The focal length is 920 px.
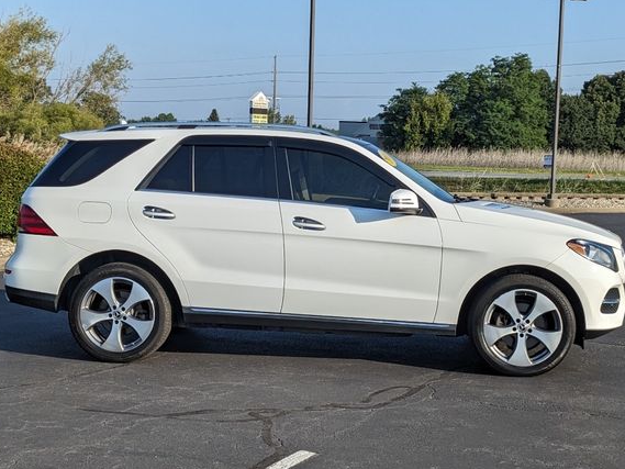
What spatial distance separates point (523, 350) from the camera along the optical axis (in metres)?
6.75

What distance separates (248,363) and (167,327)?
70 centimetres

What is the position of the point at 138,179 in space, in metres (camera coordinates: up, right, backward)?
(0.43, -1.34, -7.14)

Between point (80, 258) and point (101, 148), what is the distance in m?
0.89

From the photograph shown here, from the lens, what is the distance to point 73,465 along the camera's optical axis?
479cm

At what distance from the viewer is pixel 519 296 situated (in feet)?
22.1

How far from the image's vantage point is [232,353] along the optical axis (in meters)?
7.58

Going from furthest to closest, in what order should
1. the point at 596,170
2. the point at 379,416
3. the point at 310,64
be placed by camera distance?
1. the point at 596,170
2. the point at 310,64
3. the point at 379,416

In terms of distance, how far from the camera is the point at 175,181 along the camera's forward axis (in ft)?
23.4

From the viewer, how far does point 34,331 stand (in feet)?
27.5

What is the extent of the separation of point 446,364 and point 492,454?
87.9 inches

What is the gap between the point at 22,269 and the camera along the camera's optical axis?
718 cm

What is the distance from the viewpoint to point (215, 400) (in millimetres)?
6094

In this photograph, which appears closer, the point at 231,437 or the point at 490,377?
the point at 231,437

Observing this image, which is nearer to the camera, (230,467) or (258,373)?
(230,467)

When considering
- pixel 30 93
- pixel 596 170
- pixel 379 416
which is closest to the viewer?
pixel 379 416

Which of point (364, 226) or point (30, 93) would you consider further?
point (30, 93)

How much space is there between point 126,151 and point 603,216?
22486 mm

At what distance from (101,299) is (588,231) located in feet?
12.3

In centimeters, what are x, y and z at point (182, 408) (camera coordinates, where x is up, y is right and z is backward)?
(-111, -83, -590)

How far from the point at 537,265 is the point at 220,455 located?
2.91 m

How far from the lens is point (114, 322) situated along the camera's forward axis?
23.2ft

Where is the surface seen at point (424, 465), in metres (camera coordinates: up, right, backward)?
(-1.22, 0.59, -4.86)
